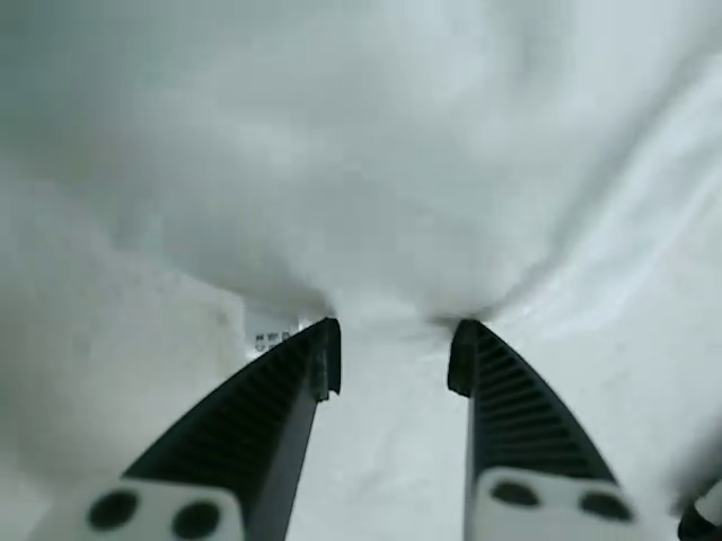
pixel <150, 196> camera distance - 0.128 meters
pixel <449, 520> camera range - 0.197 meters
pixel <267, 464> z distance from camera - 0.086 meters
